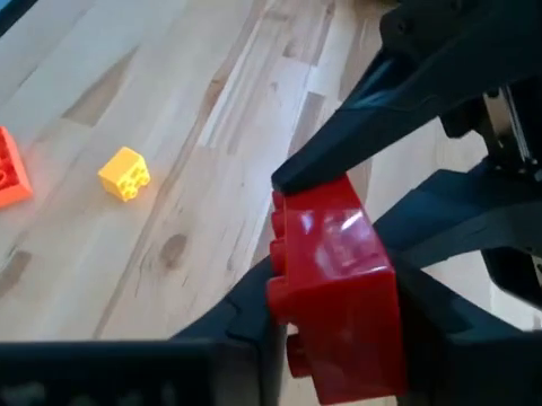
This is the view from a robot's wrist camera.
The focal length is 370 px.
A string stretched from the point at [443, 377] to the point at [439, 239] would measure 2.4 inches.
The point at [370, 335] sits 2.9 inches from the camera.
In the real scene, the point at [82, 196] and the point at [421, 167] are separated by 13.0 inches, point to point.
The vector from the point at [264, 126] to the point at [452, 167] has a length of 8.2 inches.
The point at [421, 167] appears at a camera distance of 15.1 inches.
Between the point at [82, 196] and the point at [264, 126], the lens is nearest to the point at [82, 196].
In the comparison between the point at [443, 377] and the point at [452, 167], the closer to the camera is the point at [443, 377].
